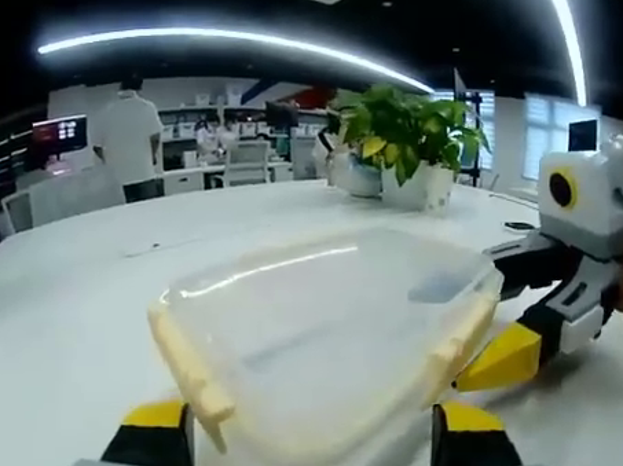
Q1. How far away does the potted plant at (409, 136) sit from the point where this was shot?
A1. Roughly 2.0 feet from the viewpoint.

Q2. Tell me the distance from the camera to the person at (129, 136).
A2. It's about 6.3 feet away.

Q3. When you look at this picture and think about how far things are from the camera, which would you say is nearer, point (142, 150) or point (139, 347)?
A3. Point (139, 347) sits closer.

